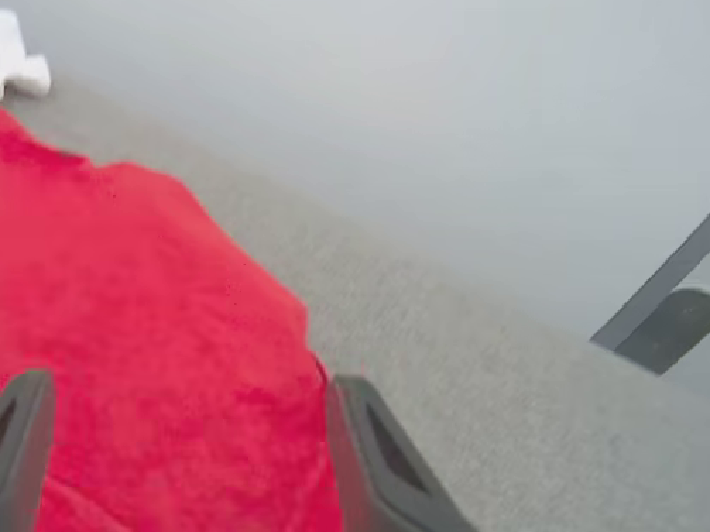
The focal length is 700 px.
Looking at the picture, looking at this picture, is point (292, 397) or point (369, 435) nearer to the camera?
point (369, 435)

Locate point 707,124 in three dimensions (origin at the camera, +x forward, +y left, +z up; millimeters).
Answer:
(495, -214, 88)

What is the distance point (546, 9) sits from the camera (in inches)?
18.84

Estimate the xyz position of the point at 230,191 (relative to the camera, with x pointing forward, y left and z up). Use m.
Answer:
(0.341, 0.060, 0.037)

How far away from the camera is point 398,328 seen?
1.039ft

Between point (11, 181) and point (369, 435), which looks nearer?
point (369, 435)

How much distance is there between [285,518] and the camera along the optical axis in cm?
22.9

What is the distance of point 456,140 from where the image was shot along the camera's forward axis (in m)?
0.551

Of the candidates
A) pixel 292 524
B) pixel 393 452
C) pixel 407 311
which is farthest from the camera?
pixel 407 311

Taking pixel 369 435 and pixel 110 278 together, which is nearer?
pixel 369 435

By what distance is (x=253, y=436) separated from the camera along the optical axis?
0.792 feet

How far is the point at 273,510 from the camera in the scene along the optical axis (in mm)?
230

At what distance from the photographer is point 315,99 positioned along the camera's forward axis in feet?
1.789

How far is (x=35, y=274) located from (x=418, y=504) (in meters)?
0.211

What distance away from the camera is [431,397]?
29.5 cm

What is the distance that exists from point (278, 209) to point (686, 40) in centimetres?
27.8

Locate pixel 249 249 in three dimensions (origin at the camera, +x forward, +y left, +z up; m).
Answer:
(0.314, 0.047, 0.008)

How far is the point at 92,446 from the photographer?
221 millimetres

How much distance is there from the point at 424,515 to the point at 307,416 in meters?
0.167

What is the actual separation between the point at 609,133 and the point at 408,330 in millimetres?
271

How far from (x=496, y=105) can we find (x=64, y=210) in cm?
34.4

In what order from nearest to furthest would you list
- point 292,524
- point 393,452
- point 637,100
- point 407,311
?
point 393,452, point 292,524, point 407,311, point 637,100

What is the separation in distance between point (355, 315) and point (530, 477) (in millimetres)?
91
